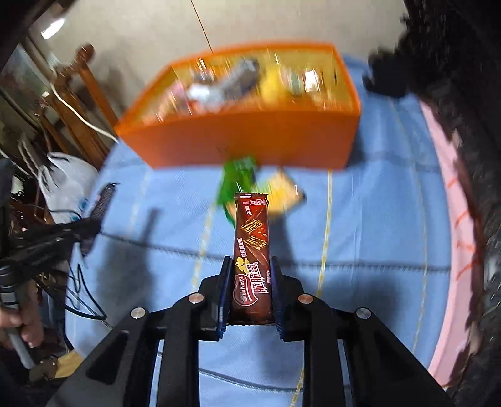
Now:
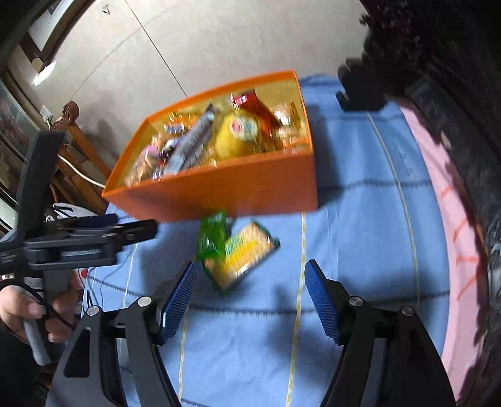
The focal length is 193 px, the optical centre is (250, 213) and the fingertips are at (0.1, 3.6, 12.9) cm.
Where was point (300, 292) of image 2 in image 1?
[325, 246]
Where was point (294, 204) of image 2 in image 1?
[324, 160]
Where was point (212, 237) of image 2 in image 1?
[239, 180]
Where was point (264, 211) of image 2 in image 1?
[292, 162]
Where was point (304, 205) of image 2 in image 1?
[335, 163]
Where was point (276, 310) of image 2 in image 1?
[300, 262]
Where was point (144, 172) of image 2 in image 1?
[166, 112]
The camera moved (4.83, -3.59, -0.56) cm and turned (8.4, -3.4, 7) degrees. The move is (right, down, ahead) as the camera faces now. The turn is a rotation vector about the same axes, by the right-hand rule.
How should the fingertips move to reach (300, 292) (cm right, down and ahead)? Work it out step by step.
In image 1: (325, 246)
Lens distortion: small
Without the rotation = (325, 246) rotated by (-8.4, 3.4, -7) degrees = (347, 266)
Shift in x = 347 − 300 = 47 px
Pixels from centre = 347 − 250 = 97 px
Depth = (focal length × move right − pixels from centre × move ahead) ÷ shift = (193 × 4.83 − 97 × (-0.56)) ÷ 47 = (932.19 − (-54.32)) ÷ 47 = 986.51 ÷ 47 = 21.0 cm
Right of the camera ≈ 5.9 cm
Down from the camera ≈ 9.4 cm
From the fingertips = (right, down, depth) − fingertips = (5.9, 9.4, 21.0) − (0.1, 3.6, 12.9) = (5.8, 5.8, 8.1) cm
Is that point where the fingertips would close? no
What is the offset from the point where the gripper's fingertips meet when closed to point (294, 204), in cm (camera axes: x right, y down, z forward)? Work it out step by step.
In image 1: (324, 160)
Lens distortion: too large to triangulate
Estimated depth ≈ 23.6 cm
Right of the camera = (x − centre x) × depth ÷ focal length = (294 − 250) × 23.6 ÷ 193 = 5.4 cm
Down from the camera = (y − centre y) × depth ÷ focal length = (204 − 213) × 23.6 ÷ 193 = -1.1 cm
From the fingertips = (right, down, depth) − fingertips = (5.4, -1.1, 23.6) − (0.1, 3.6, 12.9) = (5.3, -4.7, 10.7) cm
Is that point where the fingertips would close? no
